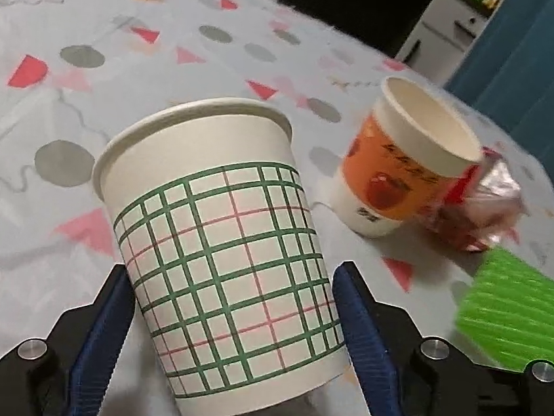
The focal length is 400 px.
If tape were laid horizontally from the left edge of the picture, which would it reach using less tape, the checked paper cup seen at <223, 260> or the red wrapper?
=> the checked paper cup
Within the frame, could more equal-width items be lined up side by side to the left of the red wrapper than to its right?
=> yes
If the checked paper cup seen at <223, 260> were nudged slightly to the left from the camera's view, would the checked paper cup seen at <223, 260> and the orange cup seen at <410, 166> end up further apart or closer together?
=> further apart
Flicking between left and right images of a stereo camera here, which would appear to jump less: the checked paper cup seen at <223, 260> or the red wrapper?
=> the red wrapper
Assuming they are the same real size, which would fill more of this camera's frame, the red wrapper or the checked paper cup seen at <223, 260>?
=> the checked paper cup
